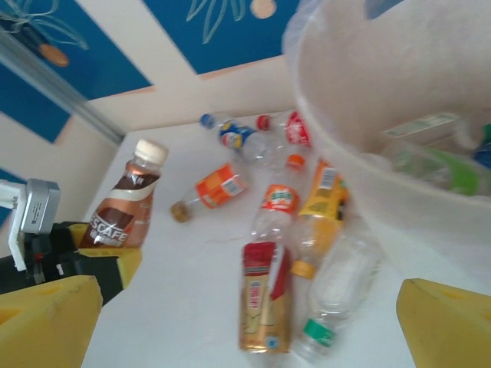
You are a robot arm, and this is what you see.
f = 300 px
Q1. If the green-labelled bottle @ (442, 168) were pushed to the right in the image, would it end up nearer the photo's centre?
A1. No

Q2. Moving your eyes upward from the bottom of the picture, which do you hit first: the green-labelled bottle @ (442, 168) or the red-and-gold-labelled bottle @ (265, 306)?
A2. The red-and-gold-labelled bottle

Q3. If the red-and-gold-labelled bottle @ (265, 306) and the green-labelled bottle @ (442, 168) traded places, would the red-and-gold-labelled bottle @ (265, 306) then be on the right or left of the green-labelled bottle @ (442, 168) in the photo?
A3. Right

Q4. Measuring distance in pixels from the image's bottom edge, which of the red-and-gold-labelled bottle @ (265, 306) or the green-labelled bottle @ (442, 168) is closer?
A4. The red-and-gold-labelled bottle

